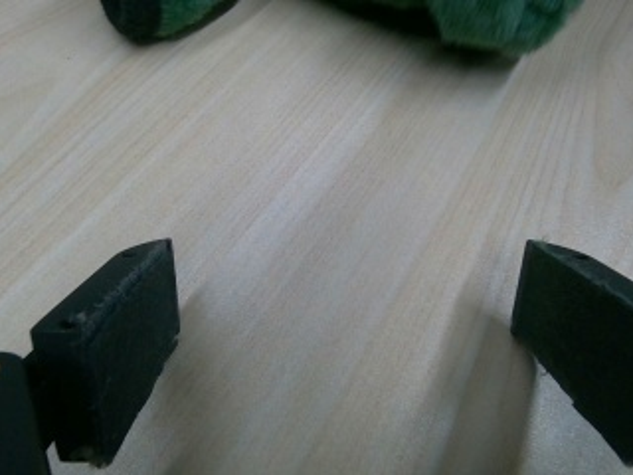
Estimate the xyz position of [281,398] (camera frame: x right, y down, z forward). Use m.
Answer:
(-0.008, 0.036, 0.096)

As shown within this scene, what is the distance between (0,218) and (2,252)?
1.1cm

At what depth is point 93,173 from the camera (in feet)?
0.405

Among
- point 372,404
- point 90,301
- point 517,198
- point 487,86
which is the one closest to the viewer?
point 90,301

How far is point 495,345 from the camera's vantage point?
10.3cm

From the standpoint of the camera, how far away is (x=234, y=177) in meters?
0.124

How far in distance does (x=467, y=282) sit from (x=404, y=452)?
44 mm

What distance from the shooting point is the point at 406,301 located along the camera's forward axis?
10.7cm

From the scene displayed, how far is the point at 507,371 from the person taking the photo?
100 mm

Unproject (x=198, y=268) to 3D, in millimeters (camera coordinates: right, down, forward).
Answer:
(-30, 8, 110)

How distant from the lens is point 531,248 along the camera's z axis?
8.6cm

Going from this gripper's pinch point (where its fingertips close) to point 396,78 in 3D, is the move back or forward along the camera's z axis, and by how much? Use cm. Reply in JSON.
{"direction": "forward", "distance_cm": 3.0}

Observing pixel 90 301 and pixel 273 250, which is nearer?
pixel 90 301

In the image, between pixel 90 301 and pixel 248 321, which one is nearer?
pixel 90 301

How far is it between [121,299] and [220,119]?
83 millimetres

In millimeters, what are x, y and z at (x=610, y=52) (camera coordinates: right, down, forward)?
(103, -65, 151)

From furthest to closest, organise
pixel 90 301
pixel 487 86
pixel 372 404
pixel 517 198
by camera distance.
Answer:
pixel 487 86
pixel 517 198
pixel 372 404
pixel 90 301

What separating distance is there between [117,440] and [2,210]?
8.9 cm

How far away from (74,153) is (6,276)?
0.040 metres

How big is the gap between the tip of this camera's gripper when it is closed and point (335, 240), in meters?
0.007

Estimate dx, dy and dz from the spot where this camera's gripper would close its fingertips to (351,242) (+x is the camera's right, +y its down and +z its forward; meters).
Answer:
(0.002, -0.006, 0.001)

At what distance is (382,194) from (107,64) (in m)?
0.104

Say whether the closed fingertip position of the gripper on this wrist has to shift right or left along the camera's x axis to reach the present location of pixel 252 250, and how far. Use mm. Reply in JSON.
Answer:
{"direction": "left", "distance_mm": 24}

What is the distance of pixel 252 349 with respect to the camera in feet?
0.332

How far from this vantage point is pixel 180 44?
150 millimetres

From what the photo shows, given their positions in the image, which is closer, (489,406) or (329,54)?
(489,406)

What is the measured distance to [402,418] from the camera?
3.74 inches
